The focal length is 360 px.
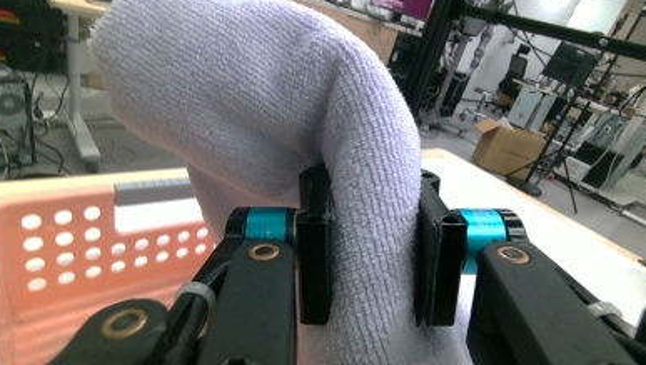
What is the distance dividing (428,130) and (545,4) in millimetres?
2413

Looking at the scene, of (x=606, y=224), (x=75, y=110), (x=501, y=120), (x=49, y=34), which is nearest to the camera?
(x=75, y=110)

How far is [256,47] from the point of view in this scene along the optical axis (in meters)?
0.092

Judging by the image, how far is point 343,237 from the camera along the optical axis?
0.081 m

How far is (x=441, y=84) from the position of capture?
3.736 meters

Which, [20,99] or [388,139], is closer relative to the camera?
[388,139]

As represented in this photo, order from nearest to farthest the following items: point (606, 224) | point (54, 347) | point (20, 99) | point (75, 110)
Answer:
point (54, 347)
point (20, 99)
point (75, 110)
point (606, 224)

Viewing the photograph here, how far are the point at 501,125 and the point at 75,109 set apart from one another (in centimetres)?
275.9

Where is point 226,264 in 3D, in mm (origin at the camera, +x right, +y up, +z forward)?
(-19, -16, 73)

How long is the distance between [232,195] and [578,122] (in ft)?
12.741

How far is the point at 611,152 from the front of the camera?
3.043 metres

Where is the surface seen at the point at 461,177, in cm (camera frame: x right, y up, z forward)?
(27.0, 1.0, 69.9)

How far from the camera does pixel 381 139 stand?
0.275ft

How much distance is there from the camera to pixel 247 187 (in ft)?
0.365

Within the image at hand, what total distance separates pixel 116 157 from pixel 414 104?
134.7 cm

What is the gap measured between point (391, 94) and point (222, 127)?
4.6cm

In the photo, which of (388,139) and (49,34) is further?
(49,34)

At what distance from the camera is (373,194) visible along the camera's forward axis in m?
0.081

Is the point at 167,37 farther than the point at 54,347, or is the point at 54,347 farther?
the point at 54,347

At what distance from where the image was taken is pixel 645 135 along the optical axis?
3.013 metres

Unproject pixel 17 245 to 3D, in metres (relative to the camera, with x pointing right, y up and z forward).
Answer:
(-0.181, -0.038, 0.218)

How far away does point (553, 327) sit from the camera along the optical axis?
2.07 inches
